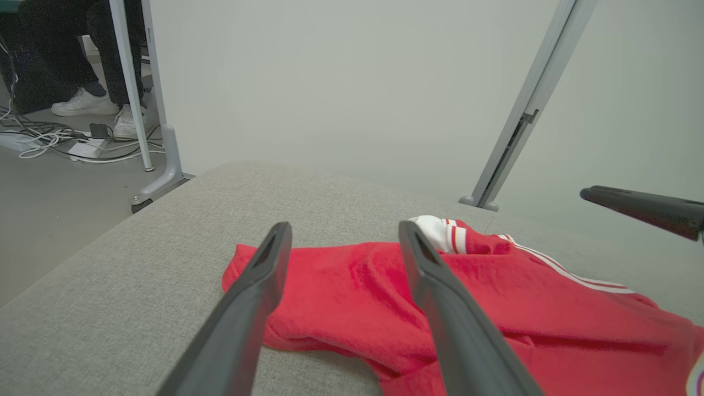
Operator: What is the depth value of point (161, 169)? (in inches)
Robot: About 45.0 inches
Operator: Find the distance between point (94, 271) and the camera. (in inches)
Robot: About 9.1 inches
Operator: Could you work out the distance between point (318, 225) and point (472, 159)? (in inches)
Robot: About 22.0 inches
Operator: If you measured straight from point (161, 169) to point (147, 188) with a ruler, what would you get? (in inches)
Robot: About 13.6 inches
